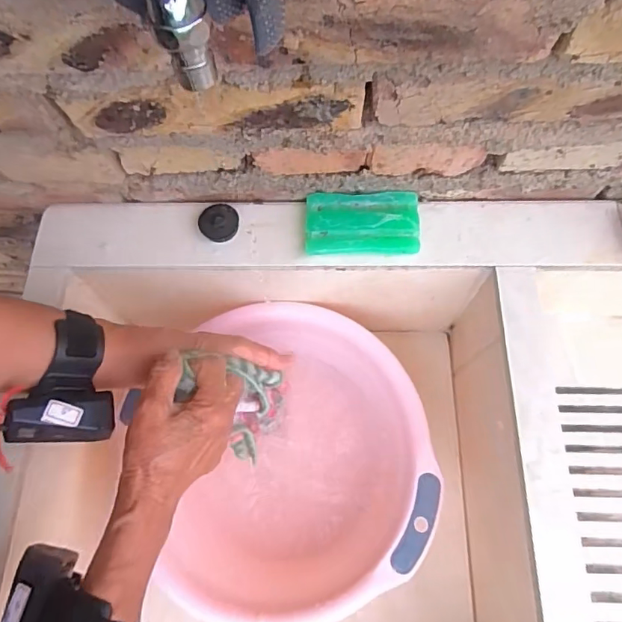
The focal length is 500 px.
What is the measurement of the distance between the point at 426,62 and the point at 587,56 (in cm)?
10.0

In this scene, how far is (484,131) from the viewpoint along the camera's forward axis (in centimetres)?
37.8

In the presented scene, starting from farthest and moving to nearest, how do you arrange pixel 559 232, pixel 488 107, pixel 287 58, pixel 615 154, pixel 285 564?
pixel 285 564, pixel 559 232, pixel 615 154, pixel 488 107, pixel 287 58

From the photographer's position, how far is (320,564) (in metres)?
0.51

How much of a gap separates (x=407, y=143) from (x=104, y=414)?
12.36 inches

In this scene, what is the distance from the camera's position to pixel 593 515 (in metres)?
0.46

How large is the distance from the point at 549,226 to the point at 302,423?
322 millimetres

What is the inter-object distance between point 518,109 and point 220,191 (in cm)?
26.4

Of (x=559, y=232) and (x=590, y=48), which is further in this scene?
(x=559, y=232)

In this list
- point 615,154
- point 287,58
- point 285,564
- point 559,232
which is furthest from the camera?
point 285,564

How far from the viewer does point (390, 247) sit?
1.473 ft

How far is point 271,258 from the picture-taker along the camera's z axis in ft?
1.51

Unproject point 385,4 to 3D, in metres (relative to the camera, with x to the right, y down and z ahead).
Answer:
(0.042, -0.173, 0.270)

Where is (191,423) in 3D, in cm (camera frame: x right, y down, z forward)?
(-8.4, 7.9, 36.0)

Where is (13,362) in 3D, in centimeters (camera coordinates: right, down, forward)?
(-20.6, 3.5, 35.0)

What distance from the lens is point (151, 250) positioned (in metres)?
0.47

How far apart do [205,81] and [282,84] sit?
16.9cm

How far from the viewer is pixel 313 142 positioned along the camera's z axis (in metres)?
0.39

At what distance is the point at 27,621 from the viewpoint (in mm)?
323

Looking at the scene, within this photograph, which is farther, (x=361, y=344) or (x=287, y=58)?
(x=361, y=344)

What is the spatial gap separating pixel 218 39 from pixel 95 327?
233mm

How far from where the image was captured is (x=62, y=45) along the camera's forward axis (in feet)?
0.99

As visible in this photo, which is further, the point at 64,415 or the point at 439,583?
the point at 439,583
